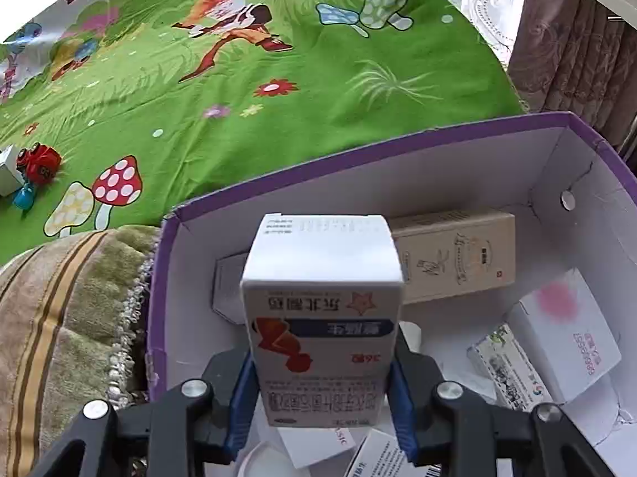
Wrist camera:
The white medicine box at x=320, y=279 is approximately 3.9 centimetres in width.
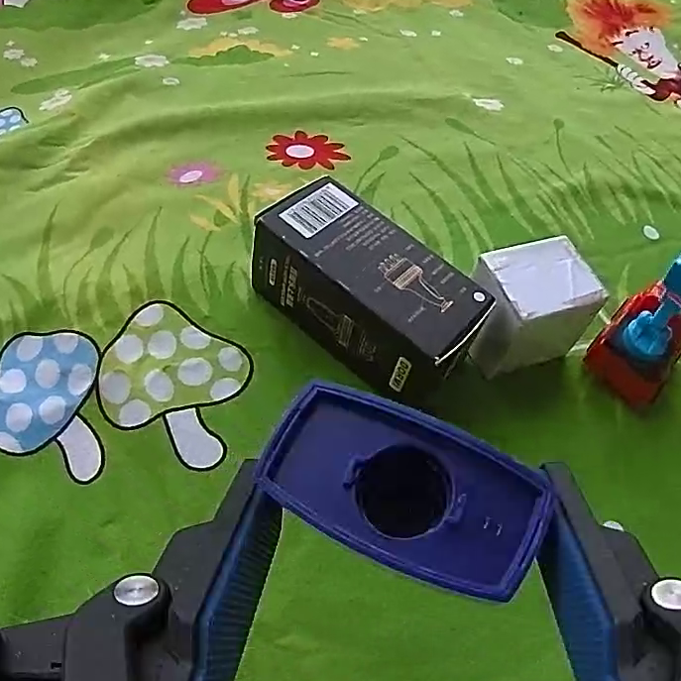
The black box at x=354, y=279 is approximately 5.2 centimetres in width.
